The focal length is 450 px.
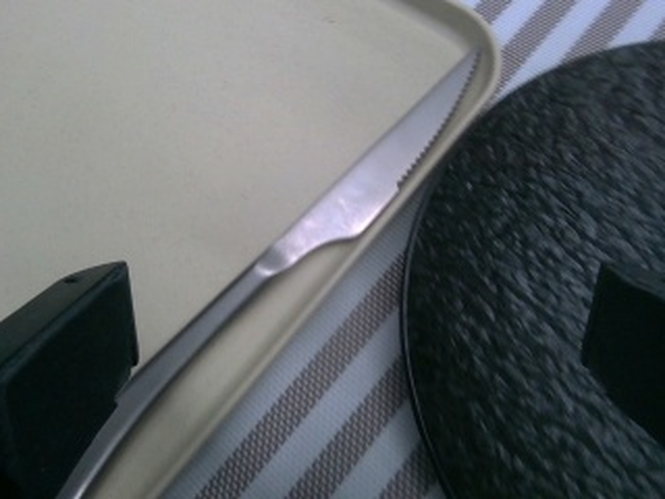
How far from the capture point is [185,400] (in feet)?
0.525

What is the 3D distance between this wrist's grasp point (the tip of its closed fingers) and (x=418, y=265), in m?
0.042

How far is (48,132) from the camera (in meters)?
0.199

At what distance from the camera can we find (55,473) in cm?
6.4

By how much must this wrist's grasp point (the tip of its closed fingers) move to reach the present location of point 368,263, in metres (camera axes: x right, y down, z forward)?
(0.009, -0.001, 0.059)

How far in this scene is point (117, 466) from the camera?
0.504 ft

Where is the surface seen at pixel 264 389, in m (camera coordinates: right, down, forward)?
(-0.024, 0.050, 0.160)

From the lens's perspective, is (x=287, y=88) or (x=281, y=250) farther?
(x=287, y=88)

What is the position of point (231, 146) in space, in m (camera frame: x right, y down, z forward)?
(-0.043, -0.044, 0.191)

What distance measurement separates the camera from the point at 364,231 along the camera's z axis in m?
0.171

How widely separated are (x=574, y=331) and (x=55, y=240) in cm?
19.8

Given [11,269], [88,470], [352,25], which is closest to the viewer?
[88,470]

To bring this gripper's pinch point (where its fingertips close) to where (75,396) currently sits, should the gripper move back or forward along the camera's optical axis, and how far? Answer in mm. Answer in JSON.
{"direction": "back", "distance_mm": 44}

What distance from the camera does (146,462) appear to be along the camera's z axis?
15.3 cm

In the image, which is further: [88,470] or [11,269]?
[11,269]

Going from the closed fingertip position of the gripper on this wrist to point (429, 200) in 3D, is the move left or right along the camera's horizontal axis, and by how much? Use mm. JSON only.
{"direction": "right", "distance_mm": 28}

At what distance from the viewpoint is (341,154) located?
18.7 cm

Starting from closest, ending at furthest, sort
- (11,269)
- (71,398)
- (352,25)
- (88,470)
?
1. (71,398)
2. (88,470)
3. (11,269)
4. (352,25)

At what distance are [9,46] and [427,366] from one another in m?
0.245

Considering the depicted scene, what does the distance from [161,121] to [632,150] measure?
0.615 ft

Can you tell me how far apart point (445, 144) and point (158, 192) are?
118 mm

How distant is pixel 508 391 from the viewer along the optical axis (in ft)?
0.460

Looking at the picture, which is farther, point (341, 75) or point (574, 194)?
point (341, 75)

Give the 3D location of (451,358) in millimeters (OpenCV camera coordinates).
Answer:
(37, 34, 141)

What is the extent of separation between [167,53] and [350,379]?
16.9 cm

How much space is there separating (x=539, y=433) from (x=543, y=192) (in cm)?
7.9

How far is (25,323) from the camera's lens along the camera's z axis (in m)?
0.065
